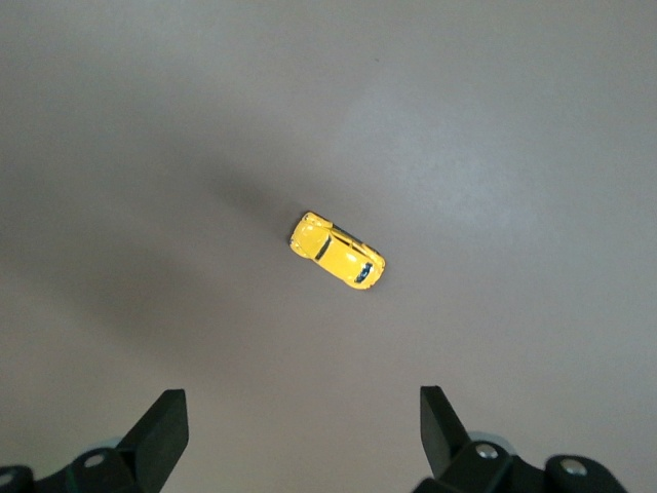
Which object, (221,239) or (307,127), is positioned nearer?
(307,127)

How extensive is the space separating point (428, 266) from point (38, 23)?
486 millimetres

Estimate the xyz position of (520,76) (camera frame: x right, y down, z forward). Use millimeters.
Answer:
(185, -167, 384)

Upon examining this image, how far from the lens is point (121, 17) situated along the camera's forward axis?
15.97 inches

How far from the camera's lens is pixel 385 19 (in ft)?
1.26

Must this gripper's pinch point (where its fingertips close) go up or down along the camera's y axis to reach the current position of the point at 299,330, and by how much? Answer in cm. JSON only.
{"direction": "down", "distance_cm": 3.5}

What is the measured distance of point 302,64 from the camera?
0.40 metres

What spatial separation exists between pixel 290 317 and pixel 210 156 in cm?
20.0

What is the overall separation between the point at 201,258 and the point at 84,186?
0.15 metres

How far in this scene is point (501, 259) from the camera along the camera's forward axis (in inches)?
16.66

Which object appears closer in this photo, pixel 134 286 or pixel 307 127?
pixel 307 127

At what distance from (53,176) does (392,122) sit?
38.3 centimetres

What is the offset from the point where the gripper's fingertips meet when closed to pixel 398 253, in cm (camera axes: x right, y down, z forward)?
(8.4, -5.4, 26.9)

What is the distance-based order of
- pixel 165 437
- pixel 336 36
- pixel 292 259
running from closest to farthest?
pixel 165 437 < pixel 336 36 < pixel 292 259

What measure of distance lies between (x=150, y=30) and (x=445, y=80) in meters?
0.30

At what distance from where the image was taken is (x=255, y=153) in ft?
1.39

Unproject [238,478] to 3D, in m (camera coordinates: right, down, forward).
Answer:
(-0.120, 0.298, 0.510)

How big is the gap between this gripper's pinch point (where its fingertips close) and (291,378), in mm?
327

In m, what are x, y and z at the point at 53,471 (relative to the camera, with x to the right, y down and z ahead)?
(-0.373, 0.301, 0.530)

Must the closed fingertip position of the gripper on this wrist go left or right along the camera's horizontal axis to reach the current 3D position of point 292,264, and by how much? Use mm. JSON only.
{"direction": "left", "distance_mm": 33}

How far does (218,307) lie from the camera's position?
46.3cm

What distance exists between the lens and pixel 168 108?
42.1 centimetres

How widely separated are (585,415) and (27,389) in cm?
68.9

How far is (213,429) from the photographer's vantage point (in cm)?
49.8

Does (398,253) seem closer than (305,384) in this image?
Yes

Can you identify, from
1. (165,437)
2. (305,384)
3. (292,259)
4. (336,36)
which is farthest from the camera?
(305,384)

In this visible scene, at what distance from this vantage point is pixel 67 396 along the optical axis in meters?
0.51
